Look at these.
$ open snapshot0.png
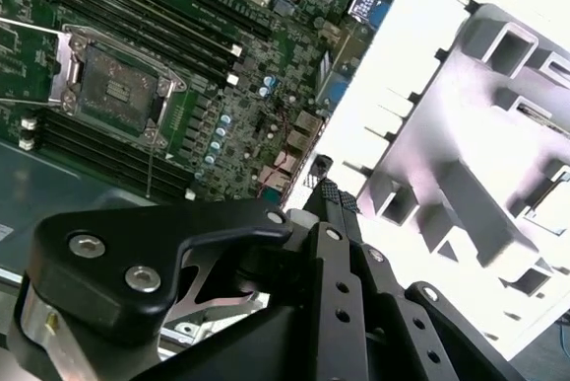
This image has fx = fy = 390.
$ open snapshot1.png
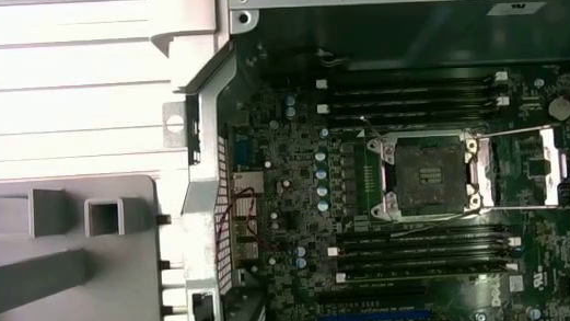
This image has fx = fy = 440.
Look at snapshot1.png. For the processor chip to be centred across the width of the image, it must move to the left.
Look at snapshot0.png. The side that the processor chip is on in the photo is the left.
